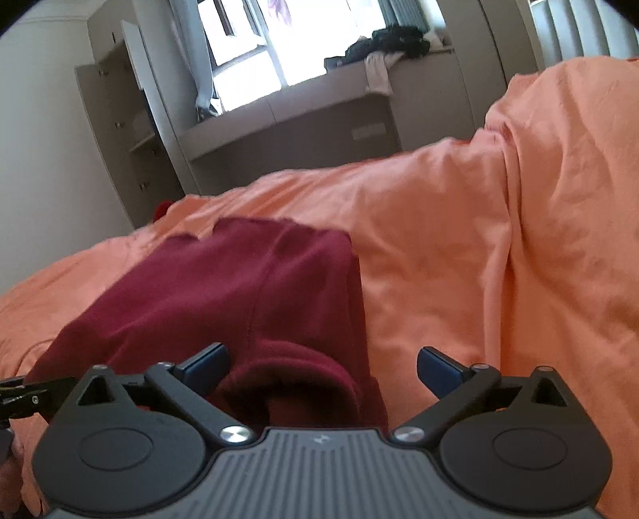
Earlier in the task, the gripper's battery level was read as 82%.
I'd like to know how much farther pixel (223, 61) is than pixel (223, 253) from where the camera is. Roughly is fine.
About 168 centimetres
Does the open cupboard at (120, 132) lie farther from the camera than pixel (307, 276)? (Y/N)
Y
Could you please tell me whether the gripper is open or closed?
It is open.
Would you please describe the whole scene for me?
The photo shows a bedroom-like space seen from a low angle, with a dark red garment lying on orange fabric in front of a black and grey gripper. Behind it are a bright window with curtains, some clothes piled on a ledge, and a tall cupboard standing open on the left.
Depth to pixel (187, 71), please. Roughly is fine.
About 174 centimetres
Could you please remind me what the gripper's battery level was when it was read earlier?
It was 82%.
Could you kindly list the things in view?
I can see a gripper, a dark red garment, orange bedding, a window with curtains, a ledge with dark and white cloth on it, and a cupboard.
